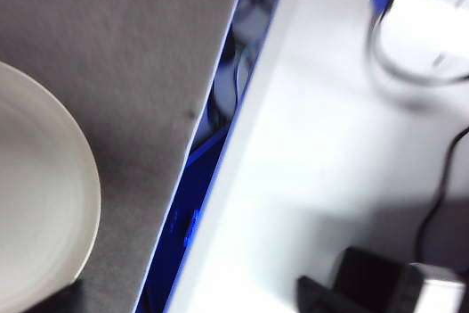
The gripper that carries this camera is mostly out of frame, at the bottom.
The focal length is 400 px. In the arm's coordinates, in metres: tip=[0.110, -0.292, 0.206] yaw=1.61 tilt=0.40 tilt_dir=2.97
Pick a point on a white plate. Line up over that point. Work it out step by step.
White plate: at (1, 200)
Going straight down, the gripper lands at: (171, 255)
Error right in the image ~ -0.124 m
Error up in the image ~ 0.043 m
Image right, in the arm's axes = (cos(yaw), sin(yaw)) = (cos(1.61), sin(1.61)) = (-0.039, 0.999)
Image up, in the arm's axes = (-sin(yaw), cos(yaw)) = (-0.999, -0.039)
Move = error right * image right + error up * image up = -0.124 * (-0.039, 0.999) + 0.043 * (-0.999, -0.039) = (-0.038, -0.126) m
New position = tip + move = (0.110, -0.292) + (-0.038, -0.126) = (0.072, -0.418) m
Length of the move = sqrt((-0.038)**2 + (-0.126)**2) = 0.132 m
Lined up before the move (within 0.02 m)? 0.132 >= 0.02, so no
